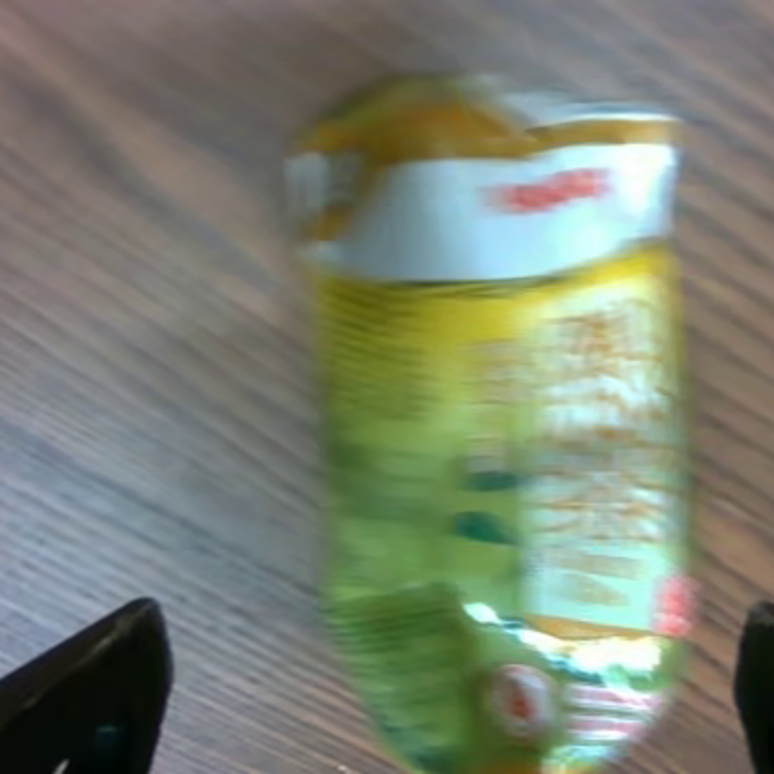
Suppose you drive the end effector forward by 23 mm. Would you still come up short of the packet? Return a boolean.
True
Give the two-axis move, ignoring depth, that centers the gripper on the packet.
6 mm to the right, then 52 mm up
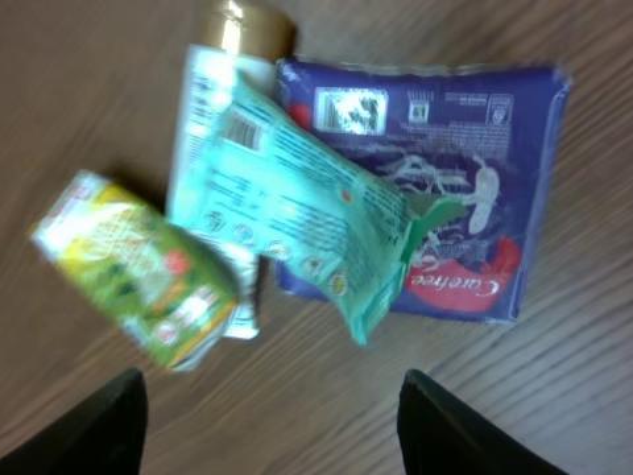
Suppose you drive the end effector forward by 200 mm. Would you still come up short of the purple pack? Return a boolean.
False
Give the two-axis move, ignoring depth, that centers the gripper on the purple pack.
79 mm to the right, then 34 mm up
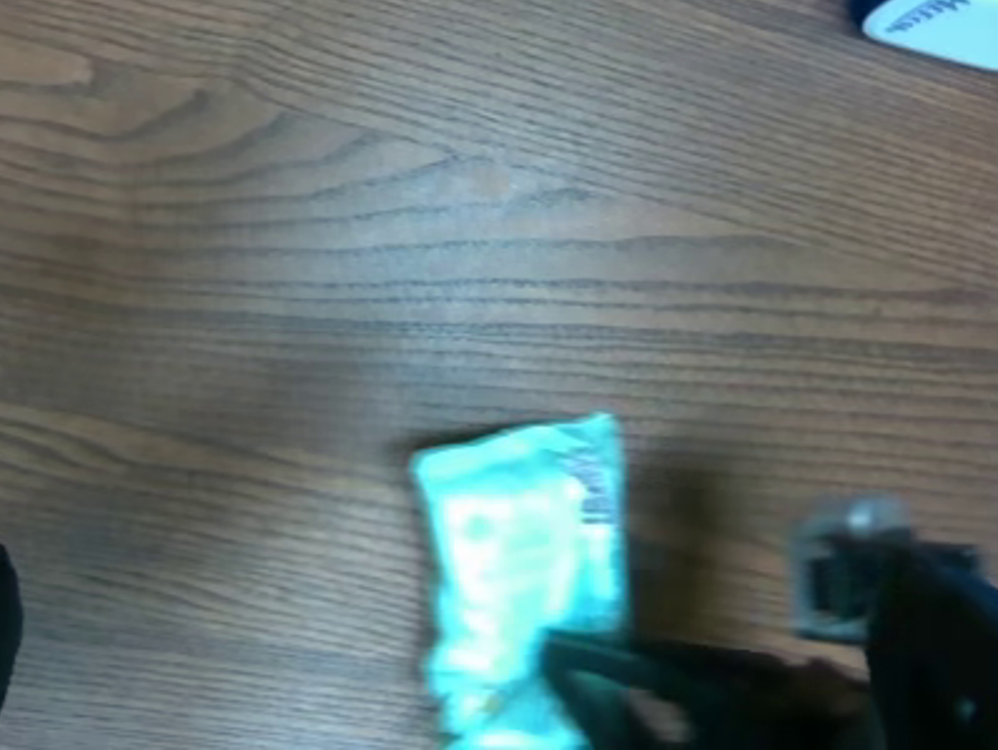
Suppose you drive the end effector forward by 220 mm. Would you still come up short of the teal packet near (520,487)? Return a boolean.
False
